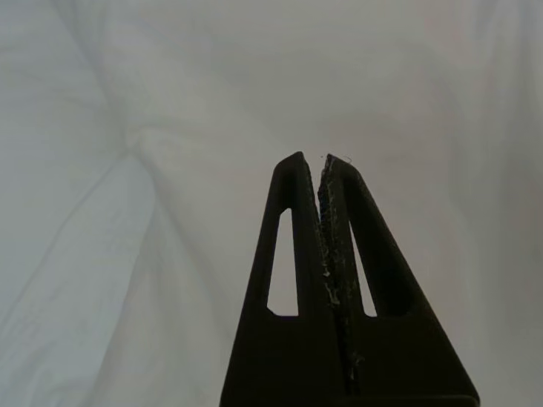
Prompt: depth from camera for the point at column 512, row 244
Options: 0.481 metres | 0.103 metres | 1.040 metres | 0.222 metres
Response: 0.222 metres

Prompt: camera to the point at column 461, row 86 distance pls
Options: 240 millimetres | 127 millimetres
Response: 240 millimetres

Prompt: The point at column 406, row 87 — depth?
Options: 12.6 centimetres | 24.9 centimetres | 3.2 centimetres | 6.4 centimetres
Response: 24.9 centimetres

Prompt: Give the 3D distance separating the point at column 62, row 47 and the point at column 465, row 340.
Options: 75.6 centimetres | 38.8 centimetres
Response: 38.8 centimetres

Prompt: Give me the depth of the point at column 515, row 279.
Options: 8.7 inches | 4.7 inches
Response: 8.7 inches

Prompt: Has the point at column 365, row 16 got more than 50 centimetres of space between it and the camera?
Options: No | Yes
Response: No

